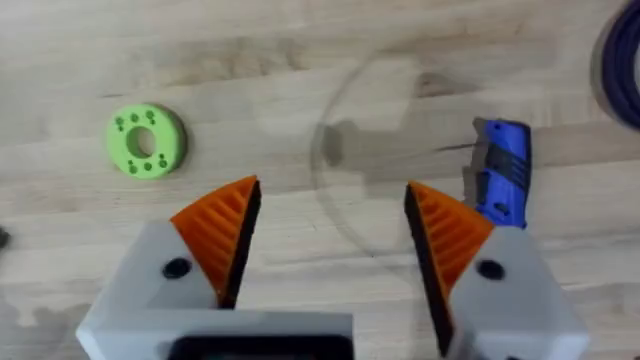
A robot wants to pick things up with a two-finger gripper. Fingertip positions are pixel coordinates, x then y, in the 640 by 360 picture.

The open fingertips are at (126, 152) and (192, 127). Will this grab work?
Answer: No

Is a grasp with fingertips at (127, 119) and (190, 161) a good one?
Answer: No

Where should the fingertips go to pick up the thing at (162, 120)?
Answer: [[141, 103], [157, 179]]

